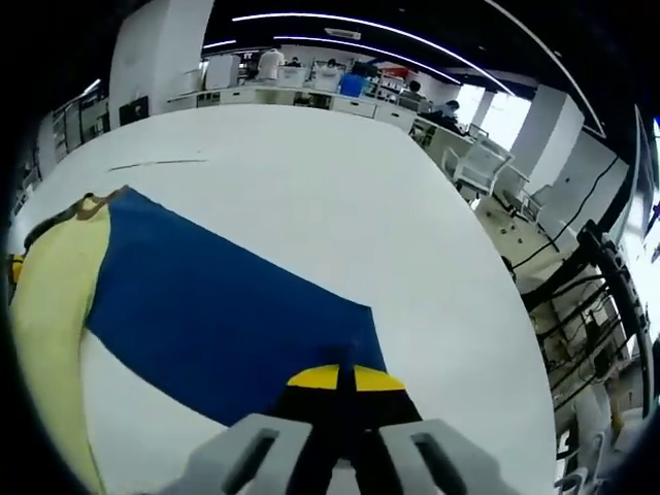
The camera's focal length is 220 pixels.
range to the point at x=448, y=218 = 11.2 in
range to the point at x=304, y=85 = 62.9 in
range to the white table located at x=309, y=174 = 10.9 in
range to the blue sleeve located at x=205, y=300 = 5.1 in
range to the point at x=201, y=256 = 6.0 in
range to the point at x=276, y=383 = 4.2 in
